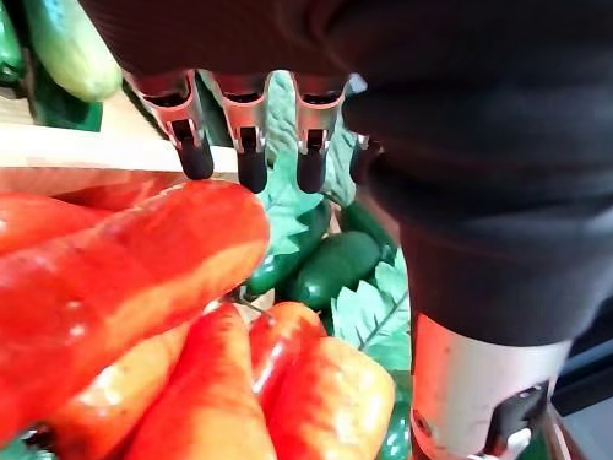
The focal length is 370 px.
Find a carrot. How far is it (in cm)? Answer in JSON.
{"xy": [1, 341], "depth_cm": 6.9}
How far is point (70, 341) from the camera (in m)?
0.077
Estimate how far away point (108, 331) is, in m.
0.083
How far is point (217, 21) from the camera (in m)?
0.068
